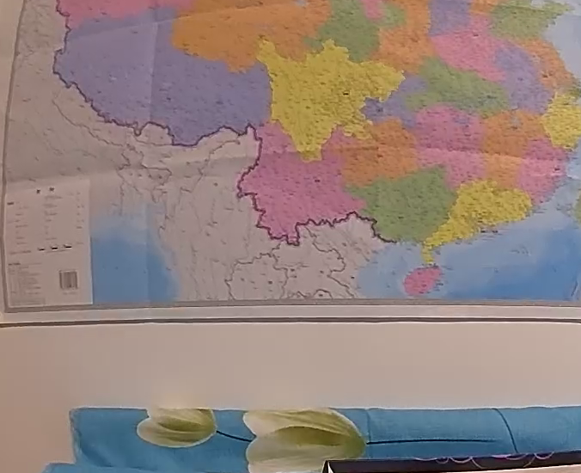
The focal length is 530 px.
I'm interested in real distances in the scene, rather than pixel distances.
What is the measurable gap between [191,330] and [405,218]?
0.812ft

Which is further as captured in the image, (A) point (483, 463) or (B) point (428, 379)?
(B) point (428, 379)

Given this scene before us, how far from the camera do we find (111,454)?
524mm

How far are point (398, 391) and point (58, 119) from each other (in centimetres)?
49.5

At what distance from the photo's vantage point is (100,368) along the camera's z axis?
0.563 metres

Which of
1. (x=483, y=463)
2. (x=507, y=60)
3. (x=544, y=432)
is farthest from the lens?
(x=507, y=60)

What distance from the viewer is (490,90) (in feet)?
1.636

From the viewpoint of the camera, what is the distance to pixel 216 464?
0.503m

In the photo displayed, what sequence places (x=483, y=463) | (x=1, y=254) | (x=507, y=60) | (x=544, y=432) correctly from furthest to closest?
(x=1, y=254)
(x=507, y=60)
(x=544, y=432)
(x=483, y=463)

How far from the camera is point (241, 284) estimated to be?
538 millimetres

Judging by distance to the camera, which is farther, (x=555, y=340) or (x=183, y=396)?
(x=183, y=396)

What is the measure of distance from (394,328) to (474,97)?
24.9 cm

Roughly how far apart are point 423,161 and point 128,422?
411mm

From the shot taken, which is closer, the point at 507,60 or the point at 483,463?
the point at 483,463

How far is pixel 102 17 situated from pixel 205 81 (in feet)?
0.563

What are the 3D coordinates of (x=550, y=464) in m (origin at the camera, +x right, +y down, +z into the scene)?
(0.229, 0.196, 0.395)

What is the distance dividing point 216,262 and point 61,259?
19.1 centimetres

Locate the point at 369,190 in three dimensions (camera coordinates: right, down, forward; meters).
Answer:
(0.076, -0.046, 0.519)

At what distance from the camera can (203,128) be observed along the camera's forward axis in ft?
1.798

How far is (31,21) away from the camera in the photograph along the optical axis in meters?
0.590

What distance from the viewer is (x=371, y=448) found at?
0.487 m

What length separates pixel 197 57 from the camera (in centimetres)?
55.1

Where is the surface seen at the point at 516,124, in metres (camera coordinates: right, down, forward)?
(0.221, -0.122, 0.494)
